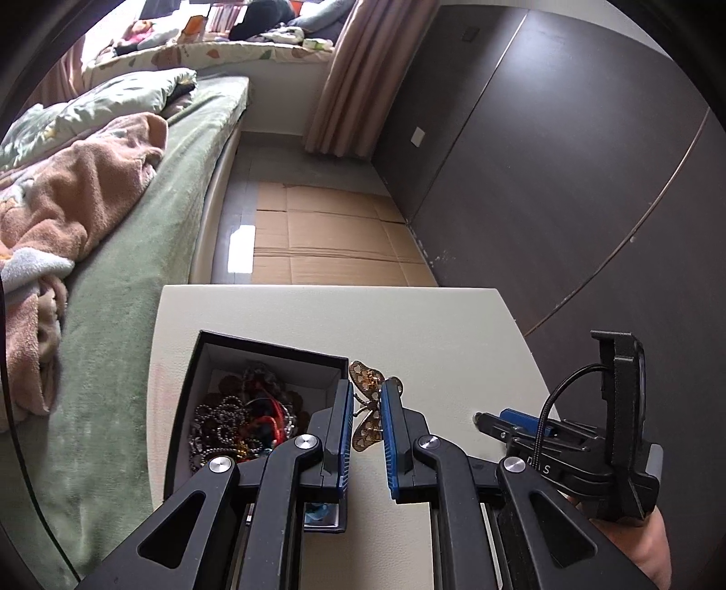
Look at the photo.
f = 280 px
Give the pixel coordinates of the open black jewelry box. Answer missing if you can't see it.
(268, 349)

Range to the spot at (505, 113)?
25.4 inches

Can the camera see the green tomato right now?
nope

